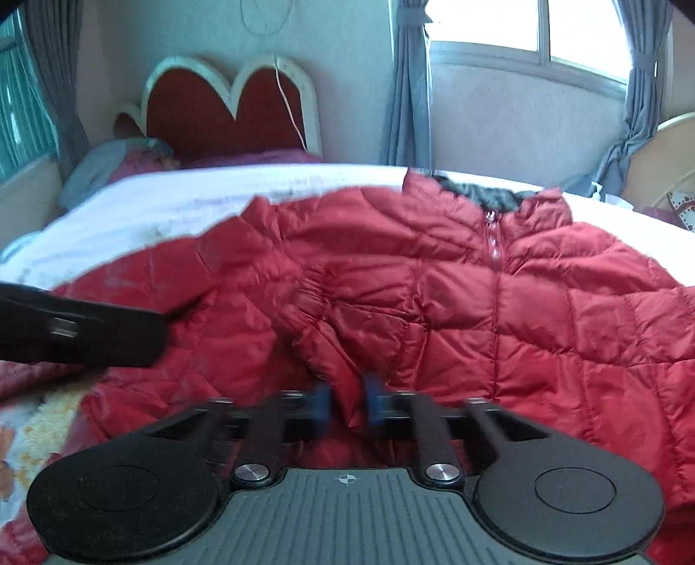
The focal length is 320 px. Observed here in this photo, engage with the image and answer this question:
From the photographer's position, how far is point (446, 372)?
0.165m

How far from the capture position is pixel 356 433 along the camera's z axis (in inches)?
5.16

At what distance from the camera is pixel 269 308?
204mm

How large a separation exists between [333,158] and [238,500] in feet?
4.604

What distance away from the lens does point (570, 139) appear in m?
0.905

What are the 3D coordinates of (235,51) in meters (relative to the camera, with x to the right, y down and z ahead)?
(-0.483, -1.085, 1.029)

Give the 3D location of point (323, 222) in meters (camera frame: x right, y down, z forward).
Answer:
(-0.020, -0.067, 0.266)

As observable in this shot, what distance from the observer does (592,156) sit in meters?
0.898

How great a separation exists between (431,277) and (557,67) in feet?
4.040

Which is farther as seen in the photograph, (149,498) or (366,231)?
(366,231)

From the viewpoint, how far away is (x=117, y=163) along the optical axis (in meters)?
1.080

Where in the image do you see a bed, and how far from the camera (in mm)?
[130,195], 490 mm

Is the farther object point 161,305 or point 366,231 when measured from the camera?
point 366,231

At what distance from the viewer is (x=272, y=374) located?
0.169m

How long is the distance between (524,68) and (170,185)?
1204 millimetres

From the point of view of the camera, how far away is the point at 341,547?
4.0 centimetres

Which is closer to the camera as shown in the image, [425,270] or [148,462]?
[148,462]

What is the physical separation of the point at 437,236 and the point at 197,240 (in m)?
0.218
